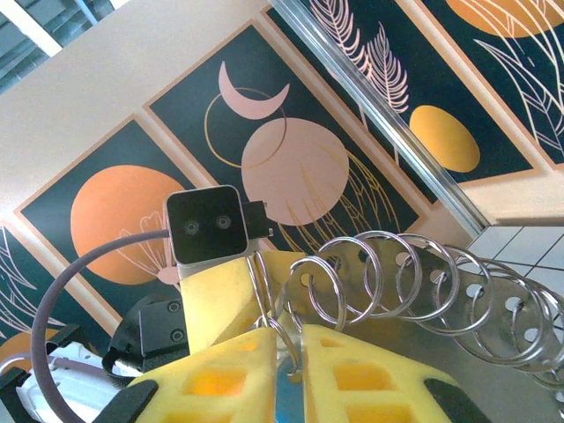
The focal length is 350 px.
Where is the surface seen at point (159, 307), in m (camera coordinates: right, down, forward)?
(-0.061, 0.047, 0.174)

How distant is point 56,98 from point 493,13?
2.688ft

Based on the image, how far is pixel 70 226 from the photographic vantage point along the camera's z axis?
0.74 meters

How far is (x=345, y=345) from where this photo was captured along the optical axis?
3.04 inches

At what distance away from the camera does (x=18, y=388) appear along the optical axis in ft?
1.07

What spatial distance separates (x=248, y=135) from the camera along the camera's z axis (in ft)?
2.63

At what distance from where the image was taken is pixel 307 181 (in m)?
0.82

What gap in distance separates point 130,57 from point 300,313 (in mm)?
832

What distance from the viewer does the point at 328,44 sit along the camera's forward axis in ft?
2.64

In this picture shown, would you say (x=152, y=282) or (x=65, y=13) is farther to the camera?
(x=65, y=13)

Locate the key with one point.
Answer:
[289, 397]

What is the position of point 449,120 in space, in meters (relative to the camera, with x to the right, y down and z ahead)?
(0.335, -0.189, 0.689)

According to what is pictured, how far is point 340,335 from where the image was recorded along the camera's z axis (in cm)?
8.2

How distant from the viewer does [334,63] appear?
811mm

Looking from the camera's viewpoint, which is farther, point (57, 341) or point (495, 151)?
point (495, 151)

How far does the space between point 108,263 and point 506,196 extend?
2.800ft

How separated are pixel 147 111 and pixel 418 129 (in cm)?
61.1

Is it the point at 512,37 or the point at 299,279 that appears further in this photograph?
the point at 512,37
